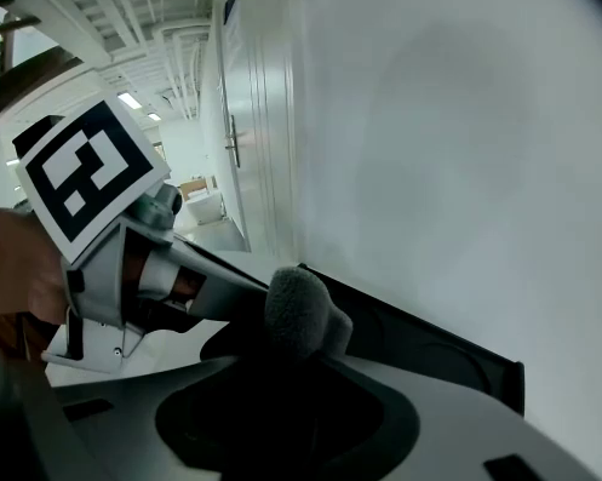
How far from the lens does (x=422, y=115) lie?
0.610 ft

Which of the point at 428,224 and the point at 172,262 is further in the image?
the point at 428,224

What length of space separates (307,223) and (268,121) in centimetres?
41.3

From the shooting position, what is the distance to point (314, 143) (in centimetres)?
38.8

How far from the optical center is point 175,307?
0.310ft

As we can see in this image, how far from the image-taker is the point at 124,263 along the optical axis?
75mm

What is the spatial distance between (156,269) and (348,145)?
13.19 inches

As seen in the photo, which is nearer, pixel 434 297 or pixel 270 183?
pixel 434 297

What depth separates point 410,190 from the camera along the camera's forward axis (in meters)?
0.237

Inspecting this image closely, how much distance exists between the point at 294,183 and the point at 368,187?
0.824 ft

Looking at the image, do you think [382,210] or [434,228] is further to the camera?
[382,210]

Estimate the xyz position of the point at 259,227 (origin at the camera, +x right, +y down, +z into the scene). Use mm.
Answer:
(-257, -86, 1133)

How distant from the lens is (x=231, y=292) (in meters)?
0.112

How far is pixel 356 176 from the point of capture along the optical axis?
0.316 metres

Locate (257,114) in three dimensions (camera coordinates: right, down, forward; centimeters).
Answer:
(-17.0, -52.2, 67.5)

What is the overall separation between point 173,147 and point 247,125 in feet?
21.079

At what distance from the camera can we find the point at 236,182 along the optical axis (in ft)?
4.700
